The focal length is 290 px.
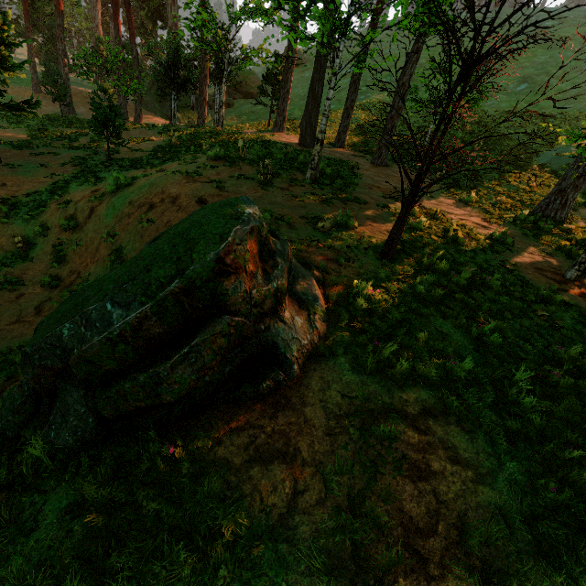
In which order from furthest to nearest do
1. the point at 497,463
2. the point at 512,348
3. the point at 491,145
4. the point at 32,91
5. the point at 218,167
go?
1. the point at 32,91
2. the point at 491,145
3. the point at 218,167
4. the point at 512,348
5. the point at 497,463

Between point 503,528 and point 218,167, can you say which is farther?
point 218,167

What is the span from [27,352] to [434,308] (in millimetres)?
5990

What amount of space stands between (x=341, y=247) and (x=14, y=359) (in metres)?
8.01

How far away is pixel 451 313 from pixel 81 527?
5.87 meters

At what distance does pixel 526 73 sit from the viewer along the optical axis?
3334 centimetres

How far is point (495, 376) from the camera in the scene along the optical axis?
4.23 metres

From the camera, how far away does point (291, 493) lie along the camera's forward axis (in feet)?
9.47

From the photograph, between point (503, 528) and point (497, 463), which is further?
point (497, 463)

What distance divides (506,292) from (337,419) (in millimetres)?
5254

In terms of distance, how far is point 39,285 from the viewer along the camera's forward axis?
31.4 ft

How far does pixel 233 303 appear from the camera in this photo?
336 cm

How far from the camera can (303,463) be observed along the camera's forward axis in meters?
3.09

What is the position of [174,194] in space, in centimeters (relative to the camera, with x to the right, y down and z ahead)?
(-362, -301, 895)

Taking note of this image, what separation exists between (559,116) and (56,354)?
39.1 metres

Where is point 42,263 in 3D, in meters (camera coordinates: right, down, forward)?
(-8.90, -1.06, 10.41)

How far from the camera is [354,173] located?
42.1ft

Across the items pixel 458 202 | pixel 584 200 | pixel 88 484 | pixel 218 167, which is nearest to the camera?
pixel 88 484

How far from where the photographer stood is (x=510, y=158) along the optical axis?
18312 mm

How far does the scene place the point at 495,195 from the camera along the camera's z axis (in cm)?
1360

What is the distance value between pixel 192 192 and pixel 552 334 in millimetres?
9276

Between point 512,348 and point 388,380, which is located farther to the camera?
point 512,348

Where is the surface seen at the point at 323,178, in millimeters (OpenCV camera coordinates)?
(1099, -4118, 10500)
